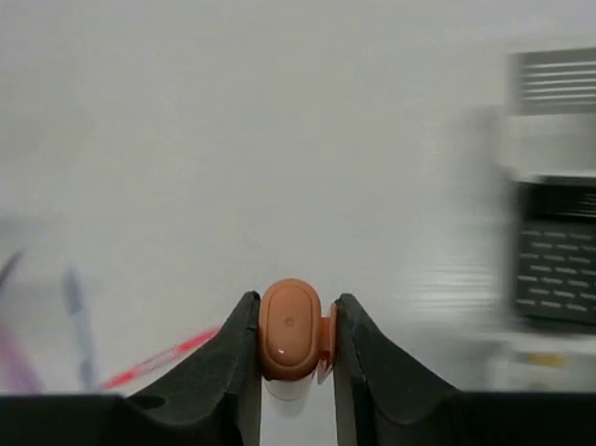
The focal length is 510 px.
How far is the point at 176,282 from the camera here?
47.3 centimetres

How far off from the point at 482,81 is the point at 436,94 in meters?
0.037

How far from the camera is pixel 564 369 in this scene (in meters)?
0.353

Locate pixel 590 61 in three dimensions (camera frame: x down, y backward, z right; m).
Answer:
(-0.098, -0.306, 0.178)

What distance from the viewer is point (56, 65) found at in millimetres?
572

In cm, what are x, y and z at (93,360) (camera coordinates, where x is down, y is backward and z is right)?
(13.2, -48.7, -19.5)

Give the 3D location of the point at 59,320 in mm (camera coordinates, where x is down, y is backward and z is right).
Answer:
(97, -508, -237)

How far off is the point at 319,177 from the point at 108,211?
0.219 metres

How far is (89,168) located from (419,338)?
1.207 feet

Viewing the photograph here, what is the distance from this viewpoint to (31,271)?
531mm

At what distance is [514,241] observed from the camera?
0.378 m

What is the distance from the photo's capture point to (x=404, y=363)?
3.65 inches

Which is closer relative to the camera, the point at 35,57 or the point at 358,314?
the point at 358,314

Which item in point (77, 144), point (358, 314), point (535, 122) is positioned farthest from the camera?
point (77, 144)

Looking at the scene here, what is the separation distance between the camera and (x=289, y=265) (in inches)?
17.31

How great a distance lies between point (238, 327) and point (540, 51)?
0.274m

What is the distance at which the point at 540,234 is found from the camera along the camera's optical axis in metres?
0.376

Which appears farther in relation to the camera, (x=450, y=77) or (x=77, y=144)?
(x=77, y=144)

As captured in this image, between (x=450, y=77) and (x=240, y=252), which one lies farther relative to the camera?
(x=240, y=252)

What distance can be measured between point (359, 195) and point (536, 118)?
0.491ft

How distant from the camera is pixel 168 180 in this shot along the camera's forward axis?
496 mm

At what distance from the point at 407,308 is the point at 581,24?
0.262 m

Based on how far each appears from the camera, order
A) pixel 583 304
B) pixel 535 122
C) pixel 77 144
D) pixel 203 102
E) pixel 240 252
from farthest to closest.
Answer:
pixel 77 144, pixel 203 102, pixel 240 252, pixel 535 122, pixel 583 304
